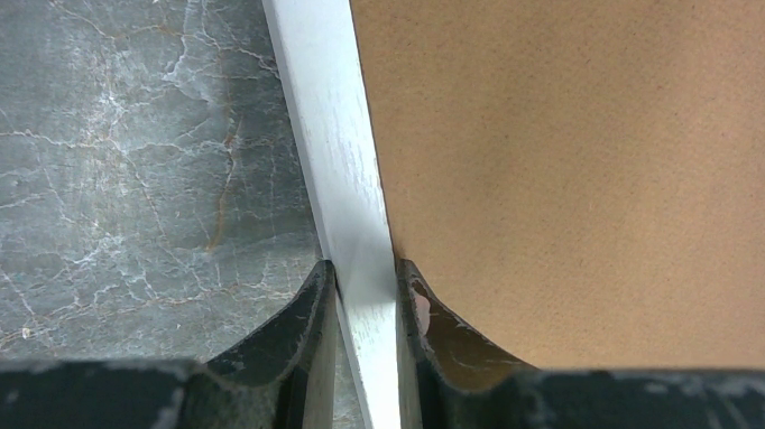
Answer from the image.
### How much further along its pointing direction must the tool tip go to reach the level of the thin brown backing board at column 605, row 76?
4.7 cm

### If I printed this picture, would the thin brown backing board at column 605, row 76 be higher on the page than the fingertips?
yes

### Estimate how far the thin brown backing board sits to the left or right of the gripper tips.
right 7.5 cm

